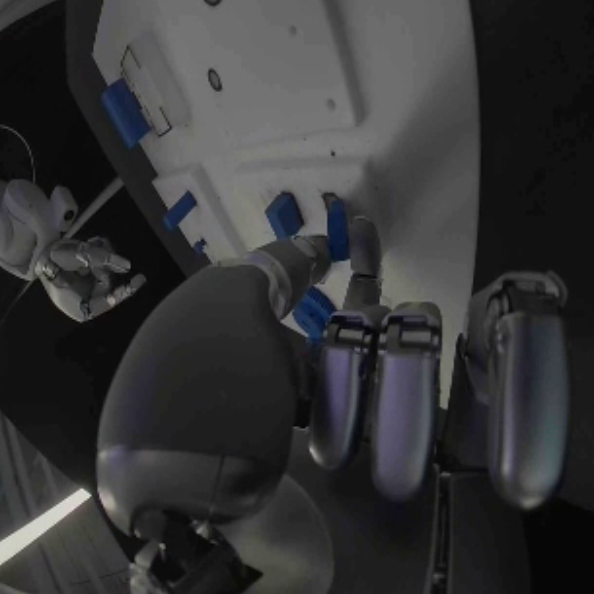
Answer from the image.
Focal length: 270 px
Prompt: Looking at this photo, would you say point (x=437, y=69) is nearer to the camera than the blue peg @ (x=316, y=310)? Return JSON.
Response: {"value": true}

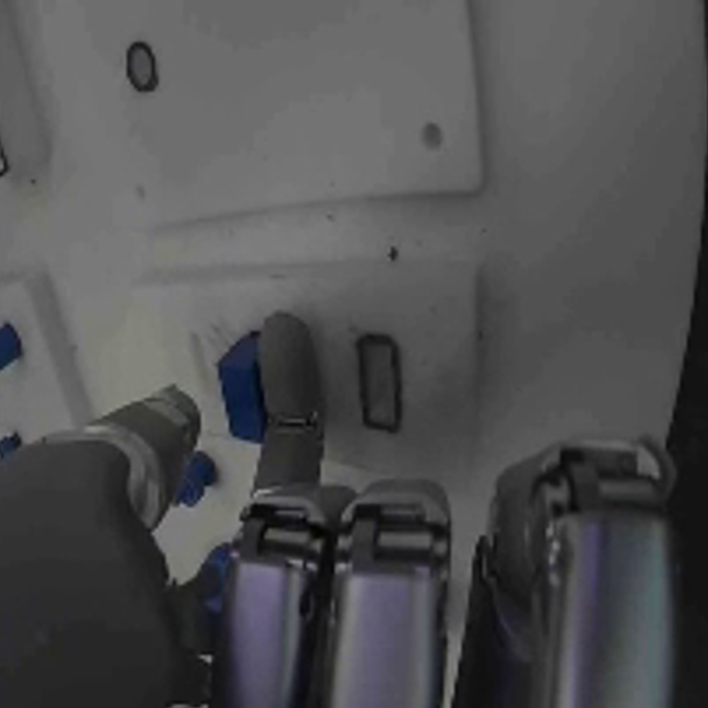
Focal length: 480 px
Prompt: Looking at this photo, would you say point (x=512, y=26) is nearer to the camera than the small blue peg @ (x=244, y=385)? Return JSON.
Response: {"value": true}

